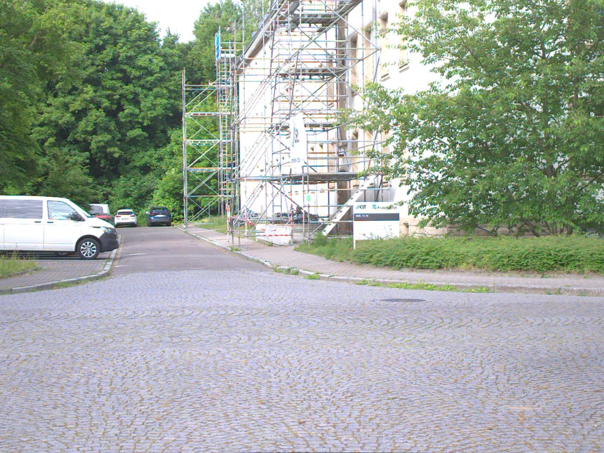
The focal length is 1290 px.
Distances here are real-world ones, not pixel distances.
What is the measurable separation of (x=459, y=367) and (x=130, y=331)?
200 inches

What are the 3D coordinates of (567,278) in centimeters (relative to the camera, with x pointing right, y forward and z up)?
(518, 2512, -100)

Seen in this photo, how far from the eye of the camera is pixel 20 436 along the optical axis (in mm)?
8658

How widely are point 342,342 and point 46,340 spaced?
11.1 ft

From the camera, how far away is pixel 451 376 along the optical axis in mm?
11606

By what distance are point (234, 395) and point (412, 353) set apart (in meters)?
3.13

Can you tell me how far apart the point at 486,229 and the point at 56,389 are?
82.0 ft

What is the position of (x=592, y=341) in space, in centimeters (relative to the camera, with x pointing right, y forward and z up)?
(326, 1449, -128)

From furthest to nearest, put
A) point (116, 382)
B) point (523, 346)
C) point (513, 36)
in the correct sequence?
point (513, 36)
point (523, 346)
point (116, 382)

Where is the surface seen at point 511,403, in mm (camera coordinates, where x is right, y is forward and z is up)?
(1629, 10050, -1367)

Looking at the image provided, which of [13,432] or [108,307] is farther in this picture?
[108,307]

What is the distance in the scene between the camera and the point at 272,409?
31.9ft

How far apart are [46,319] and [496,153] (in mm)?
14837

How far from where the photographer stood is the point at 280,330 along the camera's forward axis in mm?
15785

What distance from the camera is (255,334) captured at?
601 inches

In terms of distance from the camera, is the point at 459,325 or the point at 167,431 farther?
the point at 459,325

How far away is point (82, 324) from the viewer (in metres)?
16.7

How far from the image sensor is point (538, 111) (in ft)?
93.3

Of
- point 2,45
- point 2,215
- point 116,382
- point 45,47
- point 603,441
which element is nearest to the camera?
point 603,441

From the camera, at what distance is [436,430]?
8.76m

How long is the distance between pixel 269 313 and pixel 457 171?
17.8m

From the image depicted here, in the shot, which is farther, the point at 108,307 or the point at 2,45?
the point at 2,45

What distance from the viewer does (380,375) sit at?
11667mm
